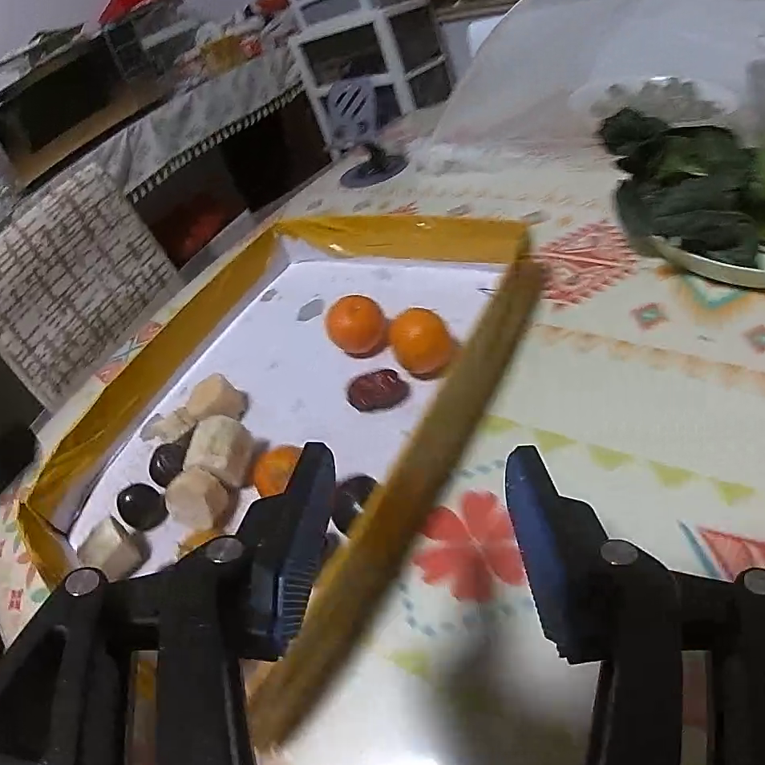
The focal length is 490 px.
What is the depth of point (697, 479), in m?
0.187
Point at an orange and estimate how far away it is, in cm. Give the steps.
Position in the image: (354, 320)
Edges: (334, 302), (380, 348)
Span in pixels = sqrt((380 - 334)^2 + (348 - 302)^2) = 65 px
Real span: about 4.0 cm
Depth = focal length * real span / span in pixels = 490 * 4.0 / 65 = 30.2 cm
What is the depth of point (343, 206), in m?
0.503
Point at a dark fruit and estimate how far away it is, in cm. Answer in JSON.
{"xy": [141, 504], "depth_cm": 23.7}
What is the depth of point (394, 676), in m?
0.161
